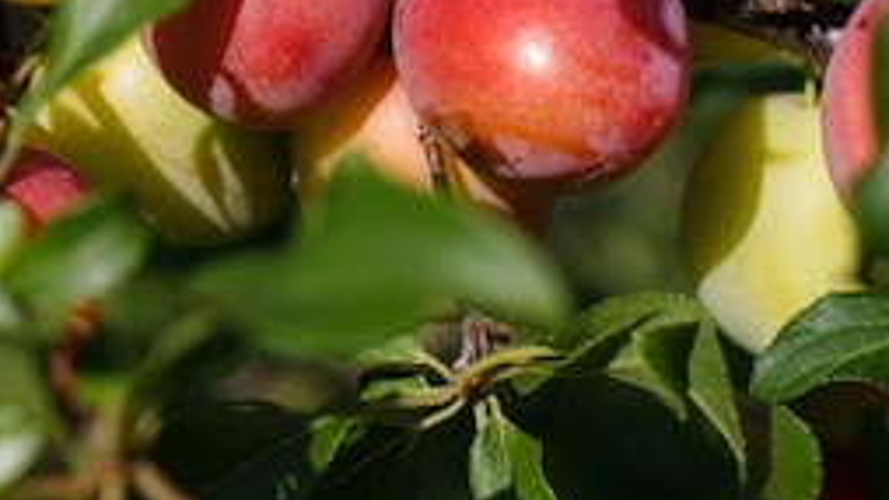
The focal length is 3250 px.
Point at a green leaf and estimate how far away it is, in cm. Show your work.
Position in the image: (383, 270)
Opposite edges: (197, 281), (547, 260)
Size in the image = √((547 − 197)² + (281 − 260)²) = 351 px
True size ≈ 3.6 cm
Depth = focal length × true size / size in the image = 3250 × 3.6 / 351 = 33.3 cm
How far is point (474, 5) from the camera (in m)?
0.467
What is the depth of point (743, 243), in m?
0.517
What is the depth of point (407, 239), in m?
0.337
